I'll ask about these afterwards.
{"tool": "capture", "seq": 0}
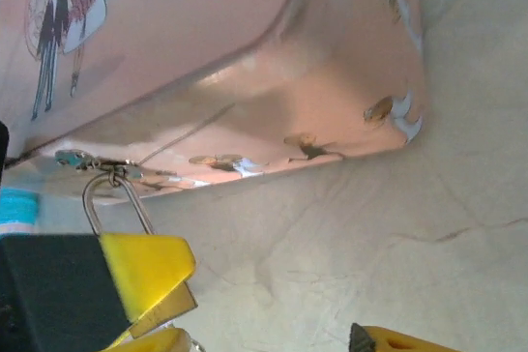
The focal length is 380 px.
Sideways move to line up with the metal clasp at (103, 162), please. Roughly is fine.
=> 3 in to the left to line up with the metal clasp at (103, 162).
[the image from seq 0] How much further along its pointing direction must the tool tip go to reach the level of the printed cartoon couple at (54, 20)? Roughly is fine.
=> About 5 in along the axis.
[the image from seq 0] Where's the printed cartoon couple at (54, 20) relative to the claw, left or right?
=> From what I can see, left.
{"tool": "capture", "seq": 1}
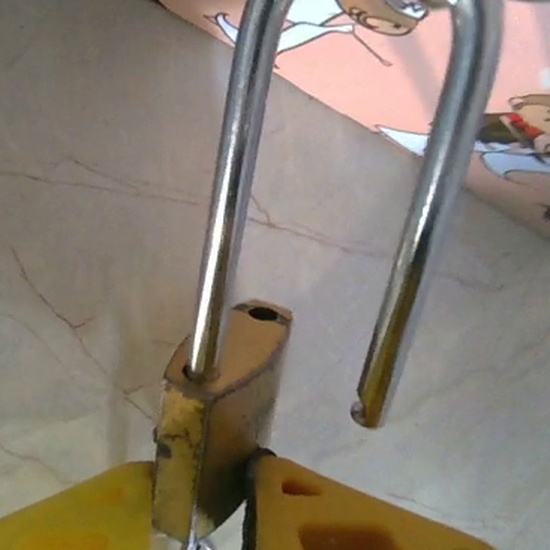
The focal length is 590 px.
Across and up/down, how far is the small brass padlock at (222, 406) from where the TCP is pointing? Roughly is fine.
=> Move 0 in to the right and 1 in up.
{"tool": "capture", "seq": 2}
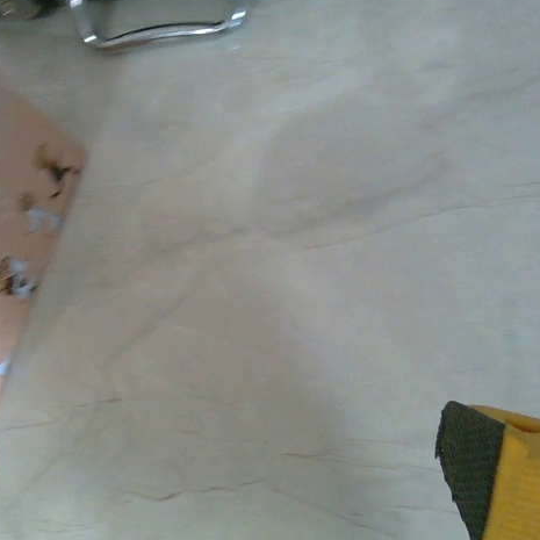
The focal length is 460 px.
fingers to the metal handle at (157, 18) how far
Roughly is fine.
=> Looks like 10 in.
